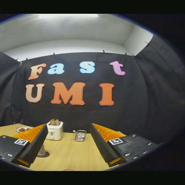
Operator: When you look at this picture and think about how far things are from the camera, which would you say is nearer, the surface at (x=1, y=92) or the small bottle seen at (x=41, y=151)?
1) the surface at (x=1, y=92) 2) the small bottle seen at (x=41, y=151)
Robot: 2
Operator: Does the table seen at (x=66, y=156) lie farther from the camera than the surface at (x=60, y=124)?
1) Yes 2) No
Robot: 2
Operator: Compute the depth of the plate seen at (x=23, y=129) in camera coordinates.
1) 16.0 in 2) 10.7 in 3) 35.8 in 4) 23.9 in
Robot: 4
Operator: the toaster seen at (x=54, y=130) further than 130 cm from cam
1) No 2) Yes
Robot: 1
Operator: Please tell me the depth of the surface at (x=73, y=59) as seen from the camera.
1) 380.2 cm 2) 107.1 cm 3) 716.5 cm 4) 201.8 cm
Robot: 2
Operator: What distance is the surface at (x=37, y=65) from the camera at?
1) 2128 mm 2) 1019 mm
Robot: 2
